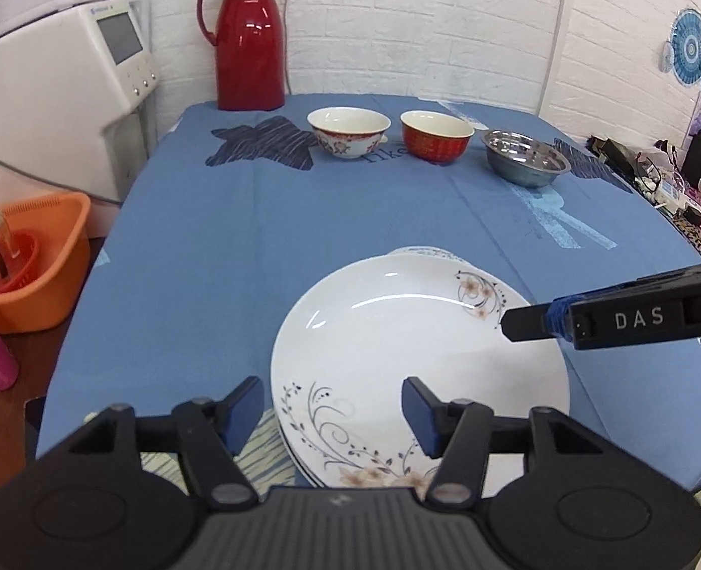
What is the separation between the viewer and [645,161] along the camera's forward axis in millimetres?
845

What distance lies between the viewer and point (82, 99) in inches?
17.44

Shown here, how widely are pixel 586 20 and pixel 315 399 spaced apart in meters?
1.14

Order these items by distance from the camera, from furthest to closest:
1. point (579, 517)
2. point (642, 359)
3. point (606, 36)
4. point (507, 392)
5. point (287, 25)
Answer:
point (606, 36) > point (287, 25) > point (642, 359) > point (507, 392) > point (579, 517)

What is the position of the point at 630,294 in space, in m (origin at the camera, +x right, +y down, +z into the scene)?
(0.105, 0.003, 0.112)

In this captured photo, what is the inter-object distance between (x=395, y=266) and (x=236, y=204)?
0.749 ft

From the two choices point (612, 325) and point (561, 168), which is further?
point (561, 168)

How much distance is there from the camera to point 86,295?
286mm

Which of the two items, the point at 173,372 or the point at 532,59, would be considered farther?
the point at 532,59

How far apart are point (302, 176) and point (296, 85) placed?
427 millimetres

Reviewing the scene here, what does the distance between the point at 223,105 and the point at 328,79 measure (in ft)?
0.81

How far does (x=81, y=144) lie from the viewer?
496mm

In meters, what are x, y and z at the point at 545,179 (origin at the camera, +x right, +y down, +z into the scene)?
(0.274, -0.150, 0.463)

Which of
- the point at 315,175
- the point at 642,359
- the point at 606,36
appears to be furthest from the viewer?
the point at 606,36

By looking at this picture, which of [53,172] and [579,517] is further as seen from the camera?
[53,172]

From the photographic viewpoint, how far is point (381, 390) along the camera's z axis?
227 mm

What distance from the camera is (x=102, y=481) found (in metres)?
0.05

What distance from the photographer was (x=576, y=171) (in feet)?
1.92

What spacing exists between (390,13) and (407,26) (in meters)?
0.05

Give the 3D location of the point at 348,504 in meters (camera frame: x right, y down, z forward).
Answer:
(0.000, 0.037, 0.056)

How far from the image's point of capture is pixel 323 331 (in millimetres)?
240

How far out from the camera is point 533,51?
748mm

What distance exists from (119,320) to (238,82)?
534 mm
